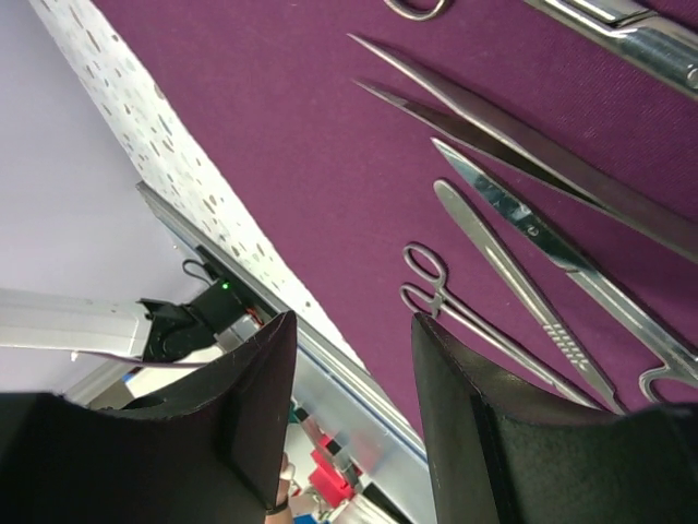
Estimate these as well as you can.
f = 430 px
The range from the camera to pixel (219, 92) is 10.0in.
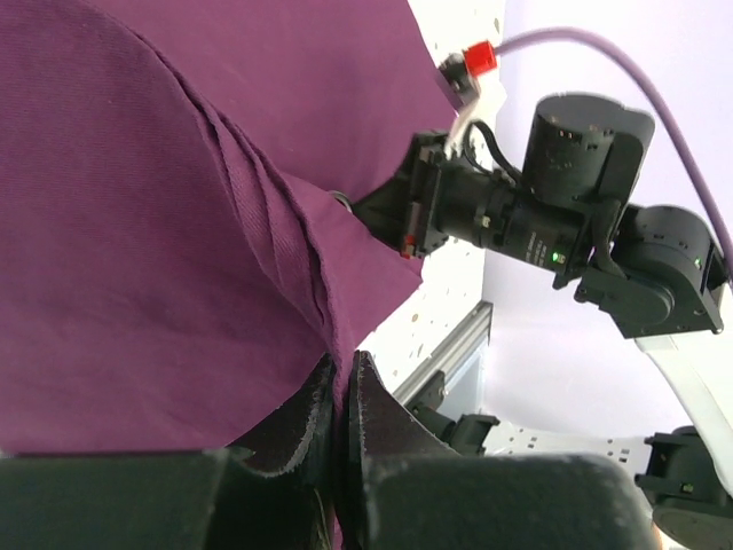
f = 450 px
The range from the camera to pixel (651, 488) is 15.8in.
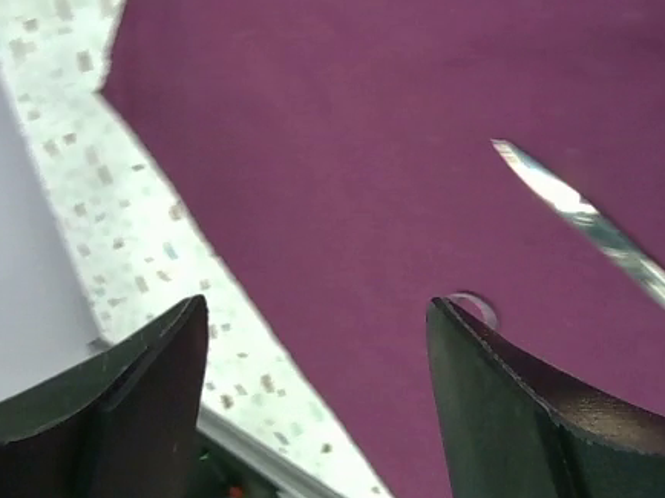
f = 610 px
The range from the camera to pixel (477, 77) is 9.9in.
